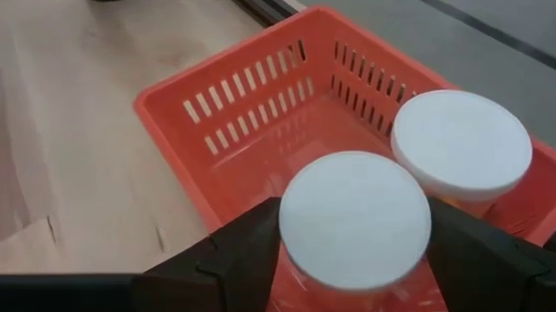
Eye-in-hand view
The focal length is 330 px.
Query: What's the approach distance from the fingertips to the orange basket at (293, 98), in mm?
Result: 104
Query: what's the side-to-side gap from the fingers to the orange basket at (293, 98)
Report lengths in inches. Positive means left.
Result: 1.1
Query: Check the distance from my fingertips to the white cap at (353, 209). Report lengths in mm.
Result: 15
